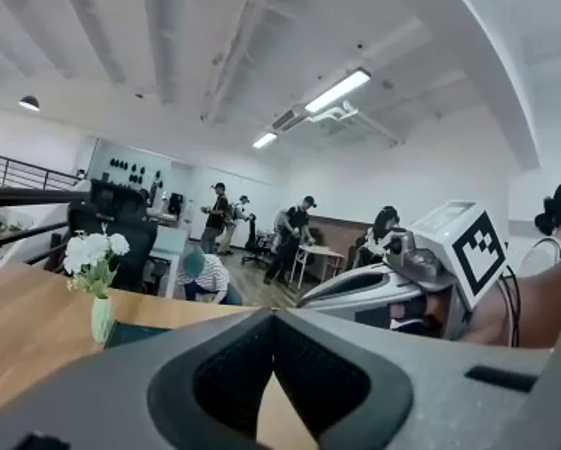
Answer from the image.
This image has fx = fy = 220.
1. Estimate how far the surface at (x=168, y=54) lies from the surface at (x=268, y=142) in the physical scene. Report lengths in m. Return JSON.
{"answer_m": 2.94}
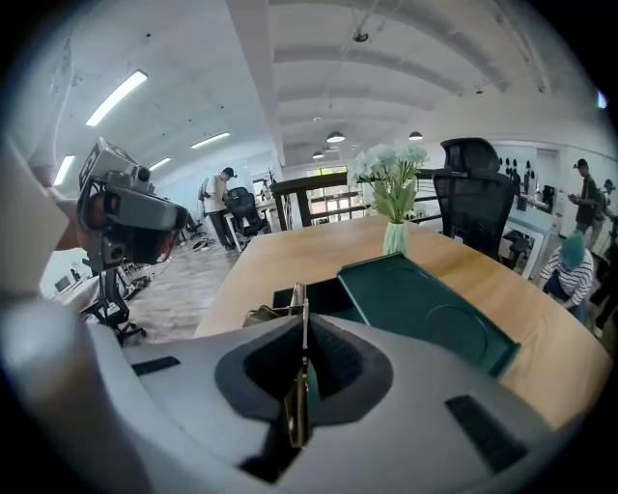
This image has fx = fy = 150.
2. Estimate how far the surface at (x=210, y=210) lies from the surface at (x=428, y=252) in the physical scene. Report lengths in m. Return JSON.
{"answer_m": 3.07}
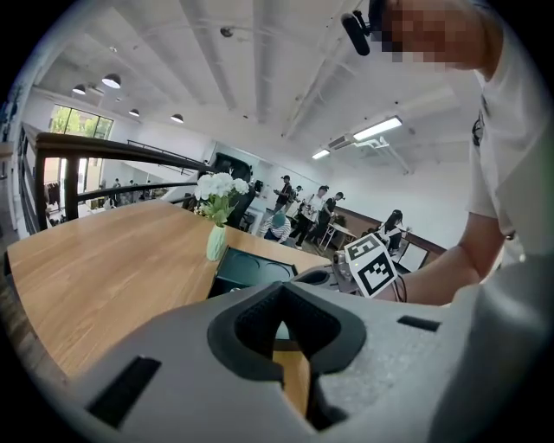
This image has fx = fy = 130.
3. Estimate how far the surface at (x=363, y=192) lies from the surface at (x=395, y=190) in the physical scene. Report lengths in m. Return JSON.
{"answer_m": 1.16}
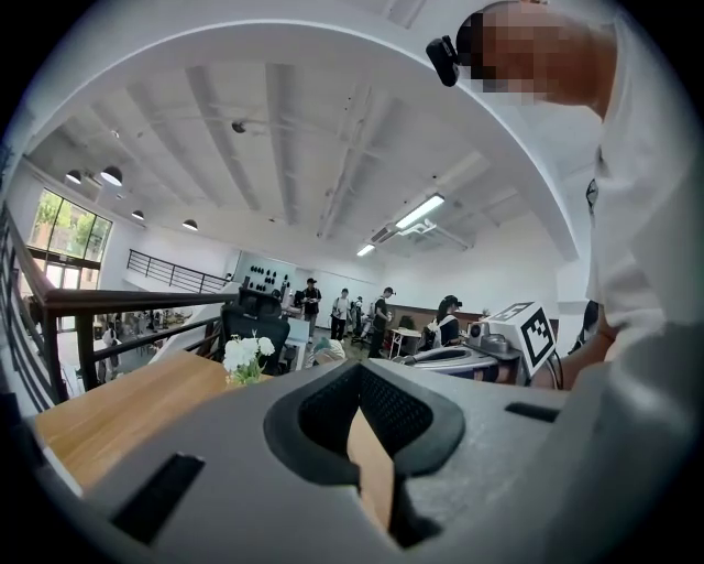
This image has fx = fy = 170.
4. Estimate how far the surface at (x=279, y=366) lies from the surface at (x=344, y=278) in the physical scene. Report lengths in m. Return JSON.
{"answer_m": 4.75}
